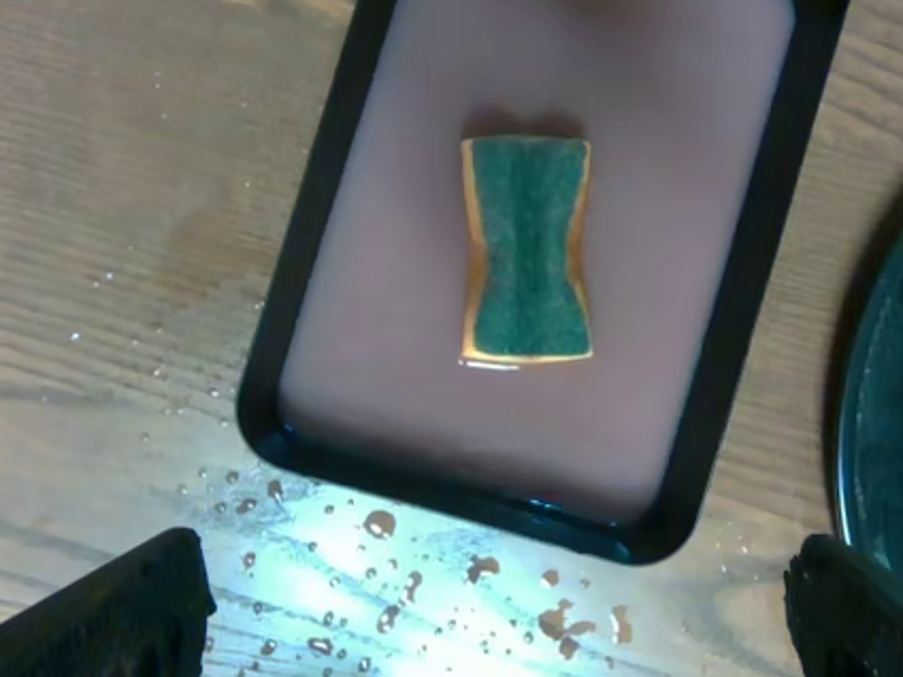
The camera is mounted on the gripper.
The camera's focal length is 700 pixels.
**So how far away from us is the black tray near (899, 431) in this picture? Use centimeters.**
Its depth is about 31.9 cm.

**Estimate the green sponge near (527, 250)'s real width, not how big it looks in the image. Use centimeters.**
roughly 4.6 cm

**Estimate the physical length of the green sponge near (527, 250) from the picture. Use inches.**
Best guess, 3.7 in.

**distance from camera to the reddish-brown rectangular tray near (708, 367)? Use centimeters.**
Close to 31.2 cm.

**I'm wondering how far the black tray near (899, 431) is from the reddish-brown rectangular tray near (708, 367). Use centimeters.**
Roughly 9.7 cm.

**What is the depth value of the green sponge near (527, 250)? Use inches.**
Somewhere near 11.1 in.

